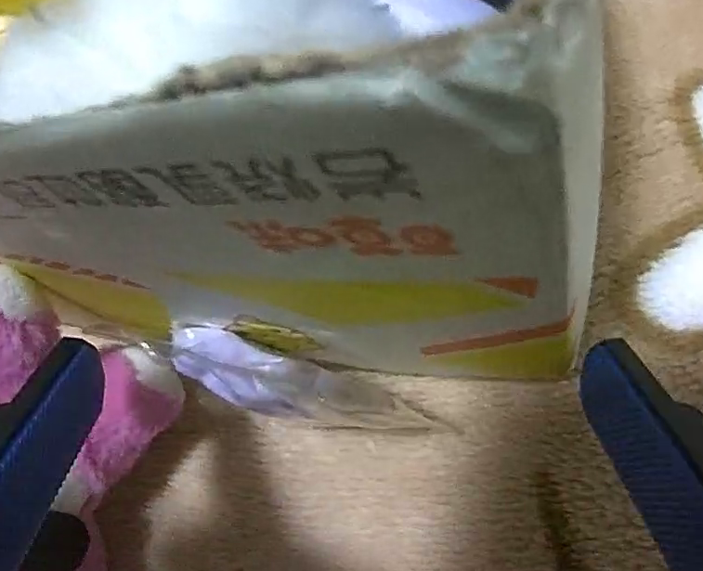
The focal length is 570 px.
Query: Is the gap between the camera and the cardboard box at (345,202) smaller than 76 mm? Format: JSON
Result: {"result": true}
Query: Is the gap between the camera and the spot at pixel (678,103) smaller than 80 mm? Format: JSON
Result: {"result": false}
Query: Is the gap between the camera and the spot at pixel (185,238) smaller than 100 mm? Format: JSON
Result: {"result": true}
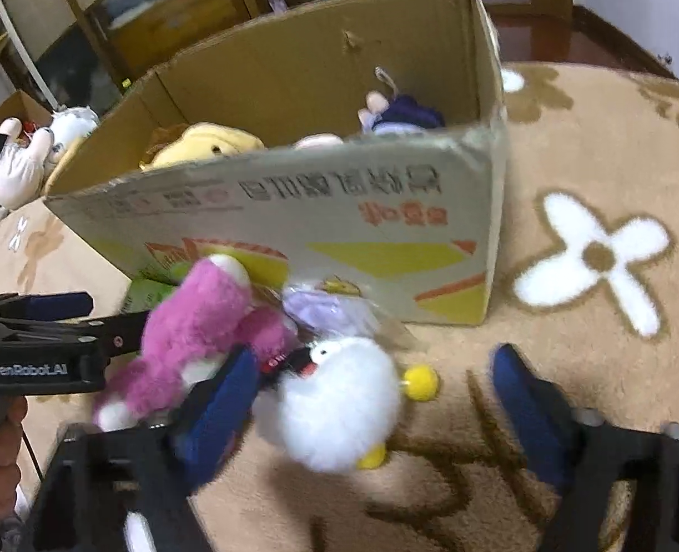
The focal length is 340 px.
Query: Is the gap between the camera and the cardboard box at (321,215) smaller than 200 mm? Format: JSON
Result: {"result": true}
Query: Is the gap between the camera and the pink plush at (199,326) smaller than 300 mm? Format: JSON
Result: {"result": true}
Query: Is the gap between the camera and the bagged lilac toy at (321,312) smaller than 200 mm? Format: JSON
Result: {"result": true}
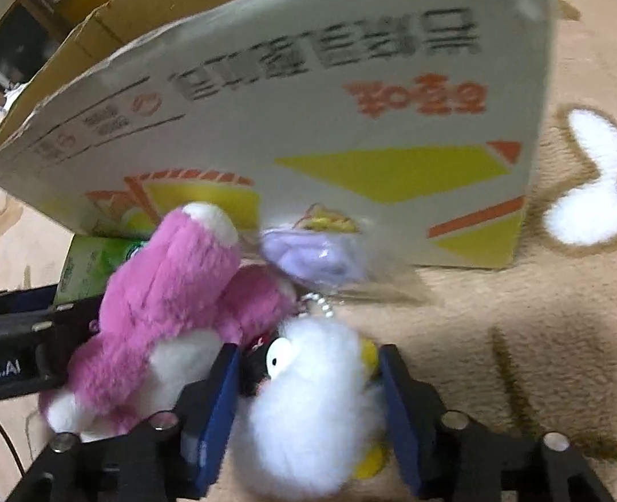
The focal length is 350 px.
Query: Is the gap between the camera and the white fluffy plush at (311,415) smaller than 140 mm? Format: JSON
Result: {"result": true}
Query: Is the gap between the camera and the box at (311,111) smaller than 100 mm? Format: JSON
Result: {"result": true}
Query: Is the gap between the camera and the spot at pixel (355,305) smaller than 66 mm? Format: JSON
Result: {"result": false}
